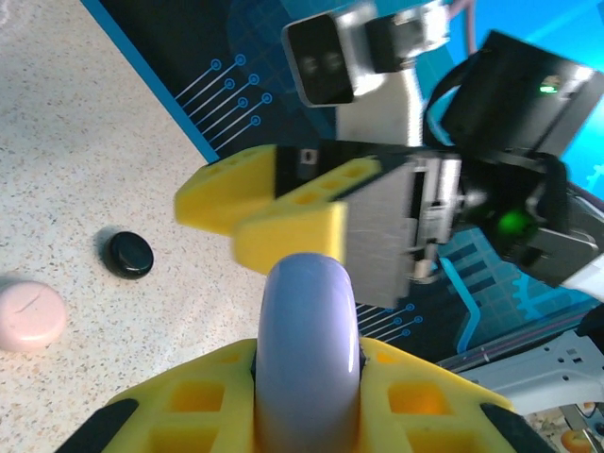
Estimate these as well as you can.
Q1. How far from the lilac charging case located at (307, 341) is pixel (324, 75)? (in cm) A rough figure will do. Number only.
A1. 14

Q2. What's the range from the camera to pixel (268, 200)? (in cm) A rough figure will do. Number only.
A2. 20

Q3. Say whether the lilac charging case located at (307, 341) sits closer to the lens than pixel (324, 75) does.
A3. Yes.

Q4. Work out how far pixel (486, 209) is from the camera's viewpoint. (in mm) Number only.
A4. 236

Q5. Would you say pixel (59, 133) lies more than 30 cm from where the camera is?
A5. Yes.

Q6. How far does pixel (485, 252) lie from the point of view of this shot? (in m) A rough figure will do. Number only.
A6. 0.69

